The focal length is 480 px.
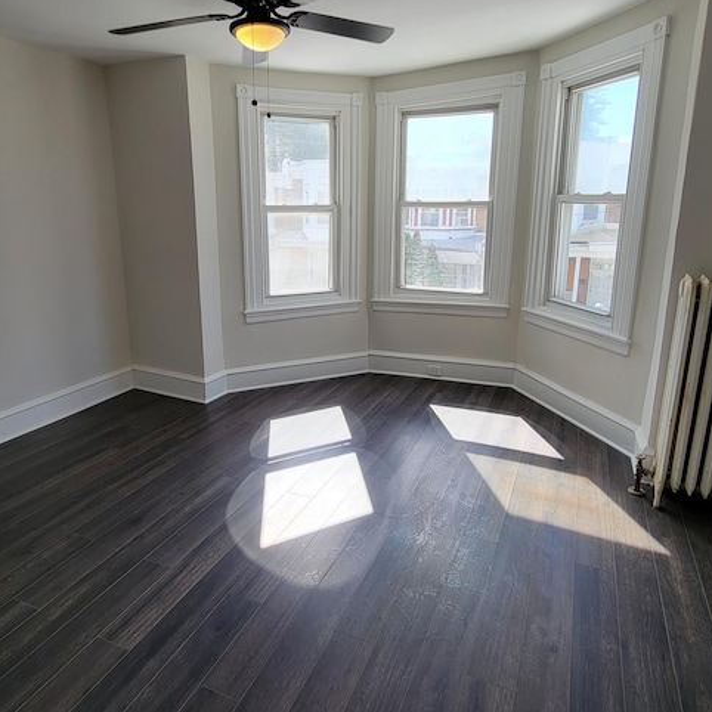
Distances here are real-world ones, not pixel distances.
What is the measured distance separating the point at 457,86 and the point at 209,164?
1.98 meters

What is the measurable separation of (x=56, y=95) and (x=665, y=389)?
416 cm

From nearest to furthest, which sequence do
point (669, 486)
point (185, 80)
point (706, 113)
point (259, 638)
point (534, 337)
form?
point (259, 638)
point (706, 113)
point (669, 486)
point (185, 80)
point (534, 337)

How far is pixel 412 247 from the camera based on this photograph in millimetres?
4099

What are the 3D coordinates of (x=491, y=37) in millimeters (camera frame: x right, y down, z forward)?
(879, -2075, 2957)

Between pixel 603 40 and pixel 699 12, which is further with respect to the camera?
pixel 603 40

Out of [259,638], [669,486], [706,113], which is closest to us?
[259,638]

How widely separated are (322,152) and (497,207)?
4.89ft

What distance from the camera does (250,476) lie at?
280cm

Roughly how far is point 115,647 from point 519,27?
12.1 feet

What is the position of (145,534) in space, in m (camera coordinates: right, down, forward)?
(-0.98, 0.82, 2.33)

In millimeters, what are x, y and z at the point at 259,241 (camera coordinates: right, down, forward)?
(-781, -935, 3812)

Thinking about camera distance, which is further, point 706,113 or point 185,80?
point 185,80

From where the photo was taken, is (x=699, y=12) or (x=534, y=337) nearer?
(x=699, y=12)

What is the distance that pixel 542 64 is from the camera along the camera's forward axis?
3235mm

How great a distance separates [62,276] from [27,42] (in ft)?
4.99

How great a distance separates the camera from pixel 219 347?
12.8ft

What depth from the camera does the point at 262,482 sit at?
2.74m

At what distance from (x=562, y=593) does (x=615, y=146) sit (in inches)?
101

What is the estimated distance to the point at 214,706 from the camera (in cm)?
157

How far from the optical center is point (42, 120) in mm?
3089

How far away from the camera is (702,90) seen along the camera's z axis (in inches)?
84.3

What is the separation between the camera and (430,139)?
12.5ft
